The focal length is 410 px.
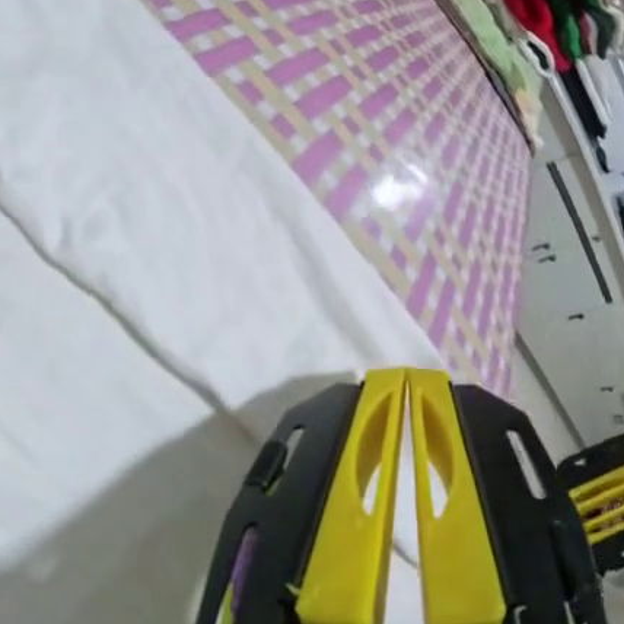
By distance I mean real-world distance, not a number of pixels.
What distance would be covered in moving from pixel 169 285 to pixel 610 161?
2.801m

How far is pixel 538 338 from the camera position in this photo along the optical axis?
8.445ft

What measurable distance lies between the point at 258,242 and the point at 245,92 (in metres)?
0.116

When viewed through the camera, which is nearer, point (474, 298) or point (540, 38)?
point (474, 298)

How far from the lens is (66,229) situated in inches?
6.44

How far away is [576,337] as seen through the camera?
2.445m

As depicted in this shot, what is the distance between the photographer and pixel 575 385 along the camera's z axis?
9.047ft

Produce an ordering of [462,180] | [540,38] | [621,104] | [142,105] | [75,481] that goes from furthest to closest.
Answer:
1. [621,104]
2. [540,38]
3. [462,180]
4. [142,105]
5. [75,481]

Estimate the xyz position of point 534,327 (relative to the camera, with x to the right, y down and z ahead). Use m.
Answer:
(1.499, 0.079, 2.520)

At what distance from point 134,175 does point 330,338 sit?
0.451 feet

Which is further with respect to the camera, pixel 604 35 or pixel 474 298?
pixel 604 35

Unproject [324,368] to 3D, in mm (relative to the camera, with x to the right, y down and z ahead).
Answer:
(7, 32, 233)

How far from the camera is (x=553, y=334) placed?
251.0cm

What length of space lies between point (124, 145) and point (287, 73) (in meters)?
0.162

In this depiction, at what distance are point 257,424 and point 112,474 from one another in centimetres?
7.2

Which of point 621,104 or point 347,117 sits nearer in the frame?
point 347,117

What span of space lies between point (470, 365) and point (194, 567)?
0.291 m

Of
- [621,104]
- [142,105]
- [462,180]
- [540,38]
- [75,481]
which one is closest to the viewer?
[75,481]

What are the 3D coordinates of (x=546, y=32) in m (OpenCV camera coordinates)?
(0.448, -0.629, 0.682)

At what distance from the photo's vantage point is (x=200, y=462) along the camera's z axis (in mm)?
176

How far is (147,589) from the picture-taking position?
14.1 cm

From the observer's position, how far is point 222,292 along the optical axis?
0.205m

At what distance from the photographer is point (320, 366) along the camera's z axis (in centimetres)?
23.0
